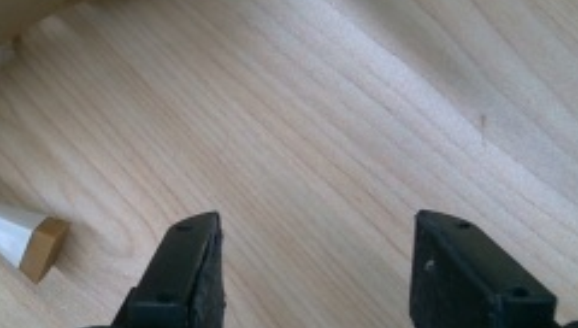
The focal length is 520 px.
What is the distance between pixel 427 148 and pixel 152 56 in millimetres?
90

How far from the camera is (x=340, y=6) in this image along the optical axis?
0.17m

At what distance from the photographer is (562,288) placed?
15.9 cm

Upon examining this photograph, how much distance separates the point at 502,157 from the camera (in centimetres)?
16.4

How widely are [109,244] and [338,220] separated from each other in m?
0.07

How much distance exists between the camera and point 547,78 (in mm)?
168

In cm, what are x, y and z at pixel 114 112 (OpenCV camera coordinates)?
(-5.4, -1.6, 16.2)

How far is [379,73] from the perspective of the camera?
0.17 m

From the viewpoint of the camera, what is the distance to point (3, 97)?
162 mm

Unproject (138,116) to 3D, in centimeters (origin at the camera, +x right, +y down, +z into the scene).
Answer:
(-4.7, -1.4, 16.2)

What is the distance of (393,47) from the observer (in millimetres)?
168

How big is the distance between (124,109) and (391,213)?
0.09 metres

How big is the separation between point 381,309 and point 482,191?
48mm

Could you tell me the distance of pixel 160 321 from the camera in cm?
7.0

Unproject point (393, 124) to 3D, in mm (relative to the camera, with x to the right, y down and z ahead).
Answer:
(32, -12, 164)

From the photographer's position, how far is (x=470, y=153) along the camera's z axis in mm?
164

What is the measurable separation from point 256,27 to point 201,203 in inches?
2.26

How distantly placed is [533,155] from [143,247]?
0.12 meters
